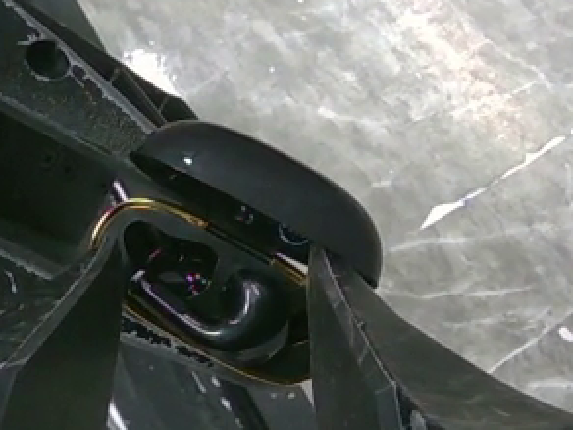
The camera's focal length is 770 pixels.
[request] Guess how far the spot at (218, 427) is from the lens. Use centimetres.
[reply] 44.2 cm.
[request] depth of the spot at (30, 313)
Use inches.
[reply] 4.2 in.
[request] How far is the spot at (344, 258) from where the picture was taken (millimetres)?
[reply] 145 mm.
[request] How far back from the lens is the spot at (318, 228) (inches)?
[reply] 5.7 in.
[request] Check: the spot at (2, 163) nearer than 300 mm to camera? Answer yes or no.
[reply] Yes.
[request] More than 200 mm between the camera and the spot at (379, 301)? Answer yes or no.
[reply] No.
